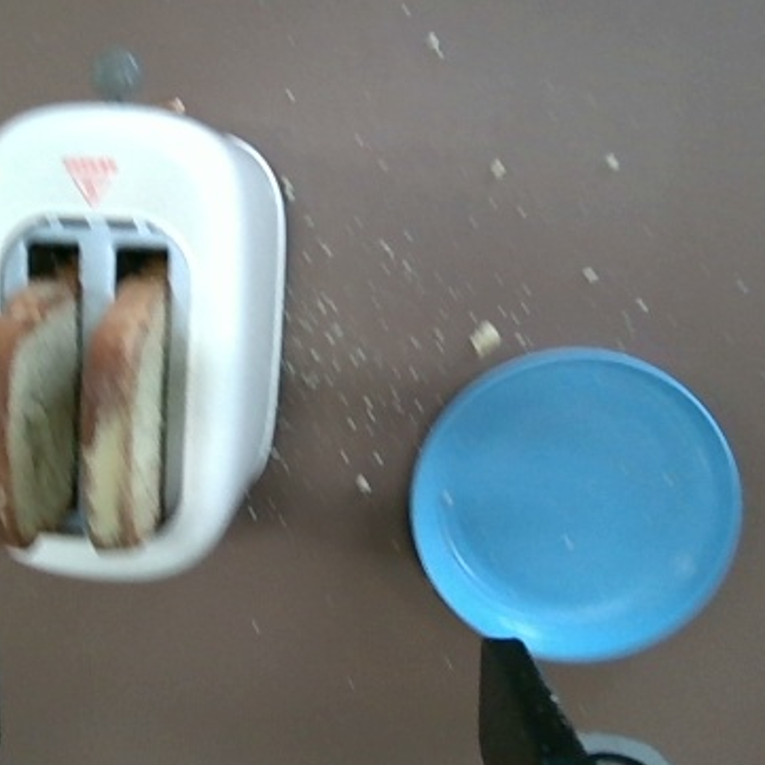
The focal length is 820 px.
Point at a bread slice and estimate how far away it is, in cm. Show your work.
Pixel: (20, 399)
Endpoints: (14, 545), (23, 289)
Apparent span = √((23 − 14)² + (545 − 289)²) = 256 px
Physical span ≈ 10.4 cm
Depth = focal length × physical span ÷ apparent span = 820 × 10.4 ÷ 256 = 33.3 cm
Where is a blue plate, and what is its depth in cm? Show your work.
Pixel: (579, 496)
Endpoints: (412, 505), (740, 505)
Apparent span = 740 − 412 = 328 px
Physical span ≈ 19.8 cm
Depth = focal length × physical span ÷ apparent span = 820 × 19.8 ÷ 328 = 49.5 cm
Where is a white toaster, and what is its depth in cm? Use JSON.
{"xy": [100, 187], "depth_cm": 36.1}
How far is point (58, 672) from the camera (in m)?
0.58
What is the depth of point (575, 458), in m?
0.52
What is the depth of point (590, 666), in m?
0.54
